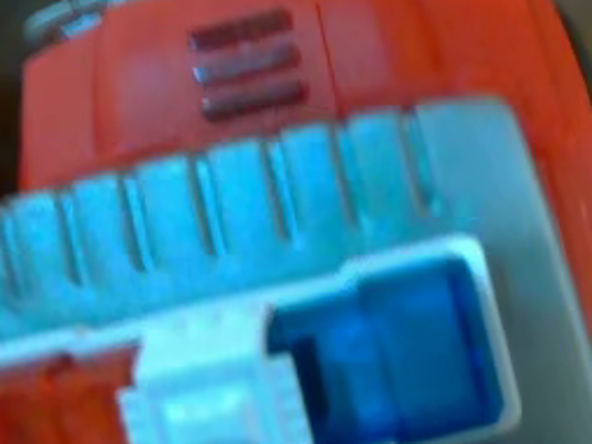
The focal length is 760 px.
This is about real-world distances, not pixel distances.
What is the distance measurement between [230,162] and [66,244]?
0.01 meters

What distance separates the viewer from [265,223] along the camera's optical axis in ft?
0.15

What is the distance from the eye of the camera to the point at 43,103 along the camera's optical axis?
73 millimetres

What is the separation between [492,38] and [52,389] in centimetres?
4.3

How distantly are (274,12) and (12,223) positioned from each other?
27 millimetres

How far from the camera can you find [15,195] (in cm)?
11.8

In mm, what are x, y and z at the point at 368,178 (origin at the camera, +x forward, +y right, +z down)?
(46, 5, -3)

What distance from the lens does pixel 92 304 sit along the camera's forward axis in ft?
0.16

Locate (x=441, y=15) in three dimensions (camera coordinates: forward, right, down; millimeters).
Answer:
(63, 12, -17)

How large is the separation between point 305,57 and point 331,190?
19 millimetres

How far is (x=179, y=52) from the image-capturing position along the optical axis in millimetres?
65

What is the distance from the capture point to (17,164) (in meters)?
0.12

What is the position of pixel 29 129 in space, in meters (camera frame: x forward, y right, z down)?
(0.073, -0.024, -0.008)

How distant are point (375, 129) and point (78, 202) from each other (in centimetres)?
1.9

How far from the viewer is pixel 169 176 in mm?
48

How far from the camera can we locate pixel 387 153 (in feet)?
0.15

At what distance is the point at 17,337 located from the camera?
48 mm
